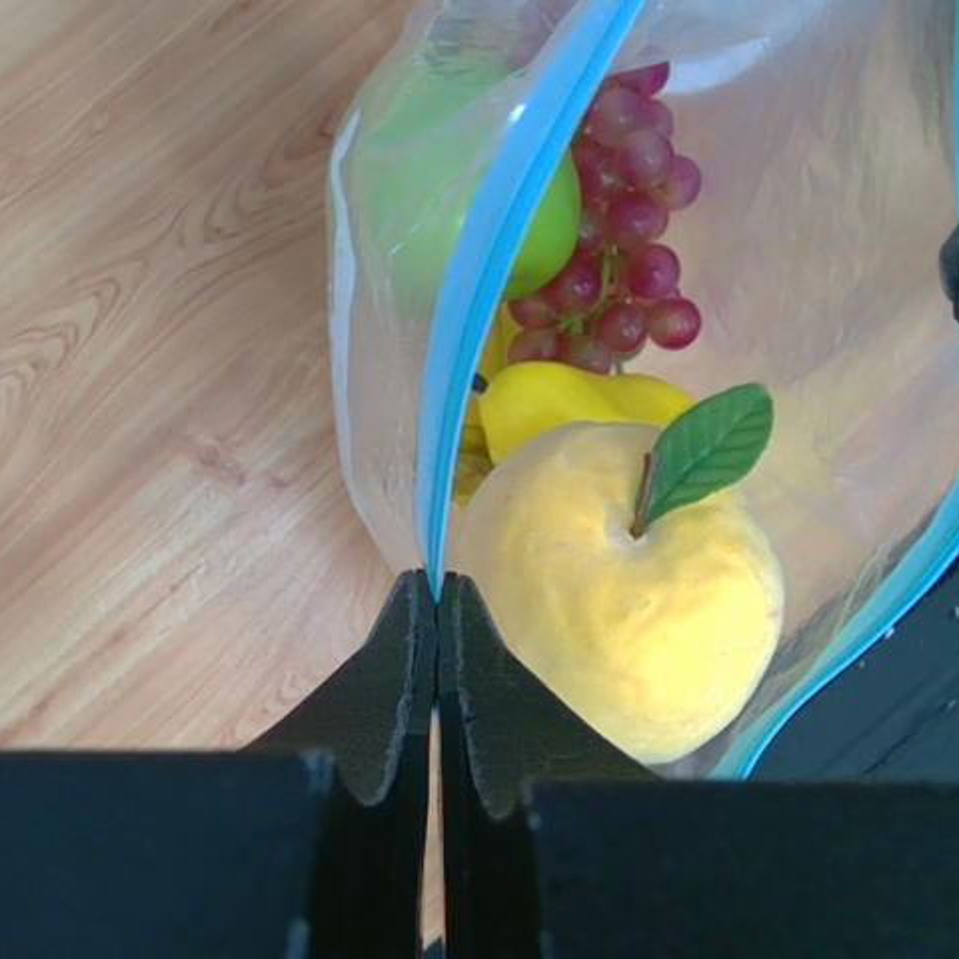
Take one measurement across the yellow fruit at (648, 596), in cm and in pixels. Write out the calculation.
Real size: about 6.9 cm
Opposite edges: (506, 460), (750, 693)
Size in the image = sqrt((750 - 506)^2 + (693 - 460)^2) = 337 px
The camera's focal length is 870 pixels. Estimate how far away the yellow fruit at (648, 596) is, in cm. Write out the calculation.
Depth = focal length * real size / size in the image = 870 * 6.9 / 337 = 17.8 cm
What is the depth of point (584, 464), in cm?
17.7
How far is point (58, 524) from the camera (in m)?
0.431
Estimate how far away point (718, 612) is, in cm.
16.7
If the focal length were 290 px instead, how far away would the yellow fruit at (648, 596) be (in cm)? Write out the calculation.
Depth = focal length * real size / size in the image = 290 * 6.9 / 337 = 5.9 cm
